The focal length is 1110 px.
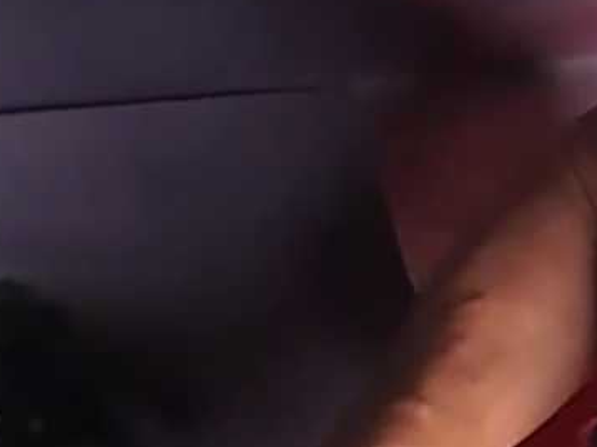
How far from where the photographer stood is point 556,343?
38.8cm

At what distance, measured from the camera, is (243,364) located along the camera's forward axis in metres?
0.453

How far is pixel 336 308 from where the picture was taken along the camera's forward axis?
47.9 centimetres

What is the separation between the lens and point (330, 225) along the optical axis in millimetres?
522

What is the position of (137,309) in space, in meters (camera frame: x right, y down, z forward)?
(-0.069, 0.037, 0.476)

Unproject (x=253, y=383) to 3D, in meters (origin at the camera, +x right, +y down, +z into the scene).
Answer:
(-0.018, 0.063, 0.447)

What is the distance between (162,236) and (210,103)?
112mm

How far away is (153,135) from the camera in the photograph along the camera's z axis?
587mm

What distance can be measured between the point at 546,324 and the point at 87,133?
0.292 metres

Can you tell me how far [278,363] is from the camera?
45.3 cm

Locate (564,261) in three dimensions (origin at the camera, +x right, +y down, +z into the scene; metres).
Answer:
(0.093, 0.013, 0.398)

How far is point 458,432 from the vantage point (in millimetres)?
348

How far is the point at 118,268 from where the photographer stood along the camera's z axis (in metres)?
0.499

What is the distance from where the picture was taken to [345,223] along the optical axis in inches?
20.63
